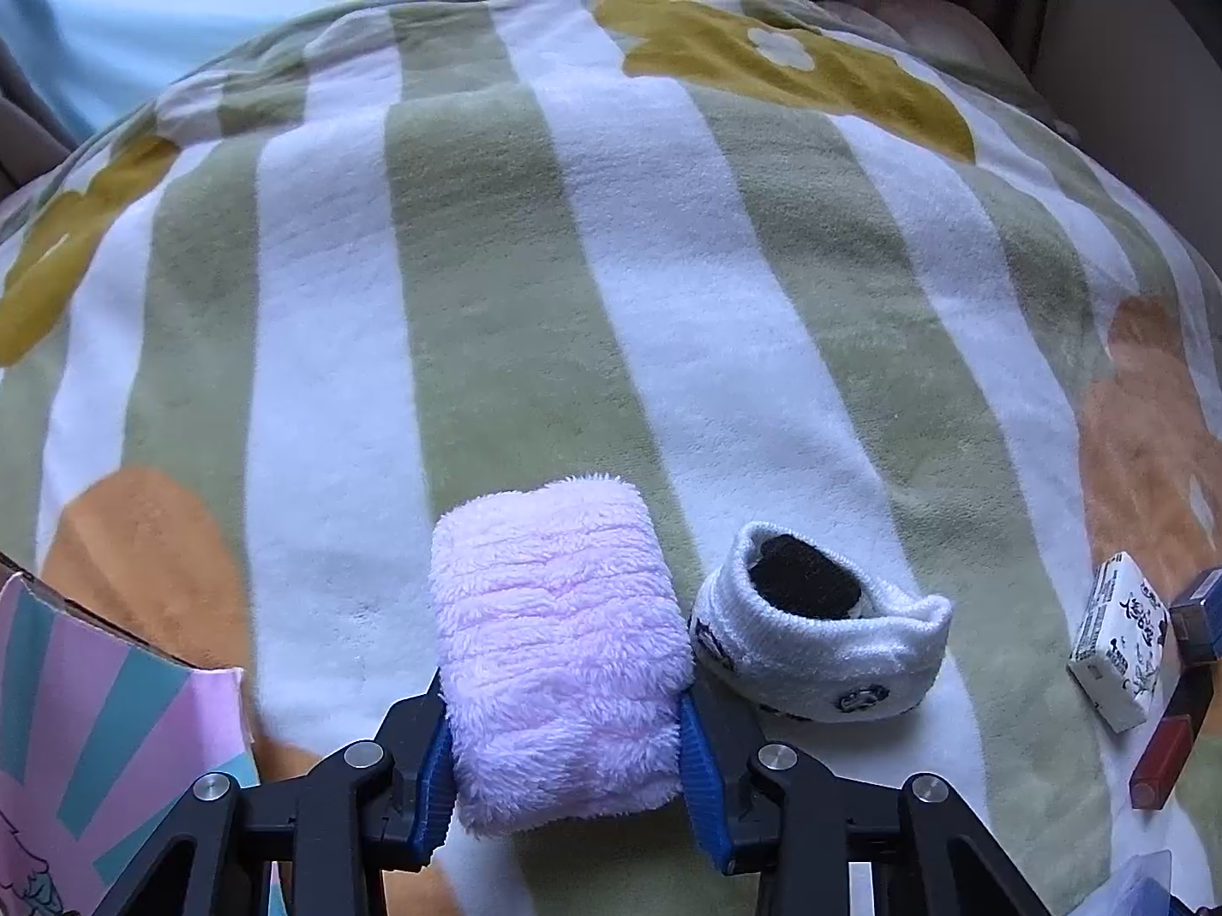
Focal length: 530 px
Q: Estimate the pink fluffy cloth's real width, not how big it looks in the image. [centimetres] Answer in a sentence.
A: It measures about 4.7 cm.
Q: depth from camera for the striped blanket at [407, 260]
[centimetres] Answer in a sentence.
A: It's 17.9 cm away.
